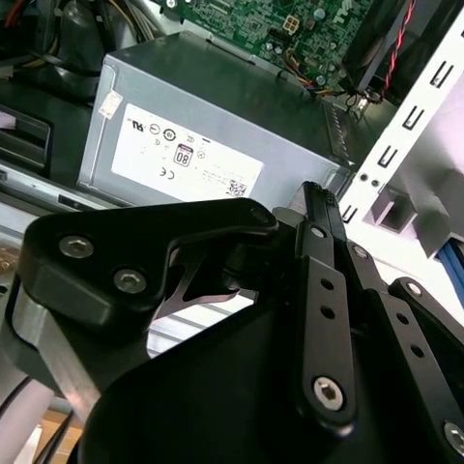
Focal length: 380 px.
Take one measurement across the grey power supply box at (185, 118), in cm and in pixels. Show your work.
True size ≈ 15.3 cm
Edges: (92, 117), (329, 122)
Size in the image = √((329 - 92)² + (122 - 117)²) = 237 px
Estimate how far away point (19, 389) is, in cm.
39.6
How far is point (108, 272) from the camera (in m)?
0.073
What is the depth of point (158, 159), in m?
0.213
